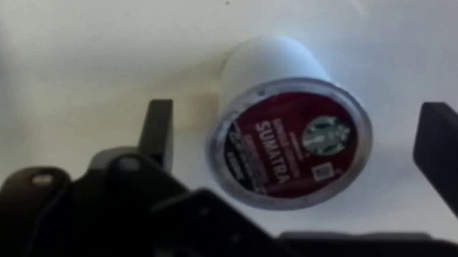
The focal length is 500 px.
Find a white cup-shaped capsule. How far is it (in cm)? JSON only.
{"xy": [289, 125], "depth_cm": 15.1}
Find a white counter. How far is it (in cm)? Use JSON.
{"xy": [100, 49], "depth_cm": 18.9}
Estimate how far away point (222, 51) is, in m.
0.19
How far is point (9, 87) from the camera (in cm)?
19.6
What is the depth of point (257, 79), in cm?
15.1
